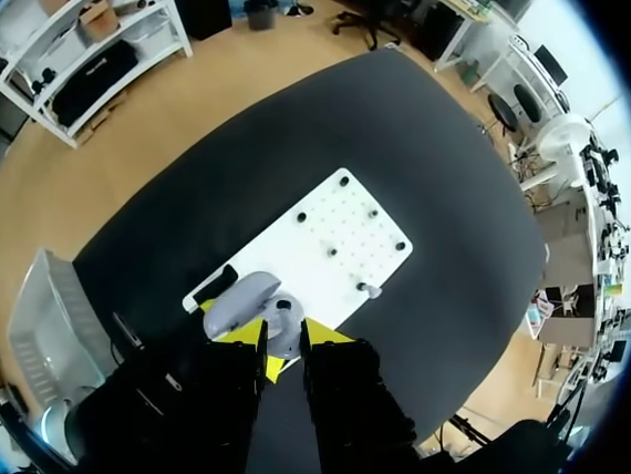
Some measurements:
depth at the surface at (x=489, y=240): 356 mm
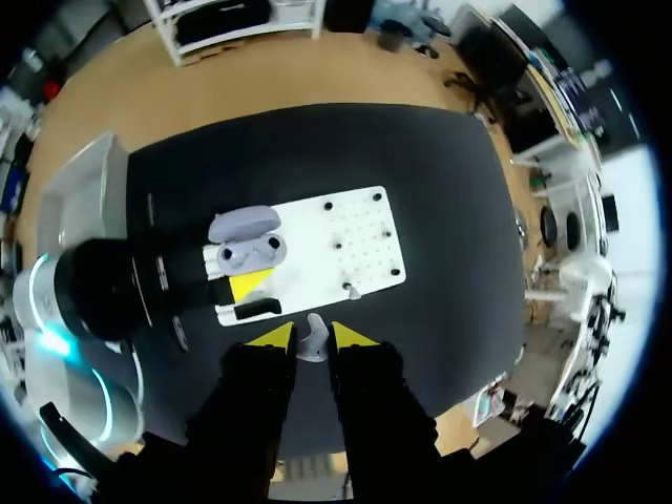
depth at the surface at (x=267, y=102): 1112 mm
